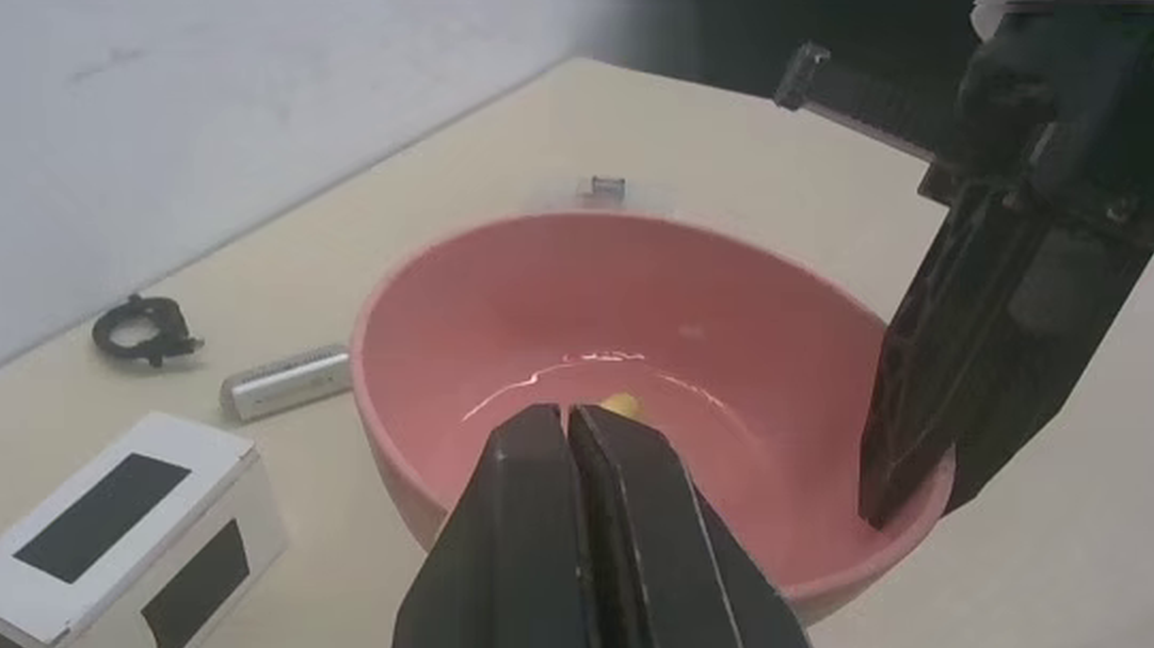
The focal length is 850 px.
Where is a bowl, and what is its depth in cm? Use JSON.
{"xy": [647, 348], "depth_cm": 25.7}
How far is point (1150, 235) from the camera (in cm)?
15.7
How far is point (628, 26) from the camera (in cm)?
87.4
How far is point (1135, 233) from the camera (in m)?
0.157
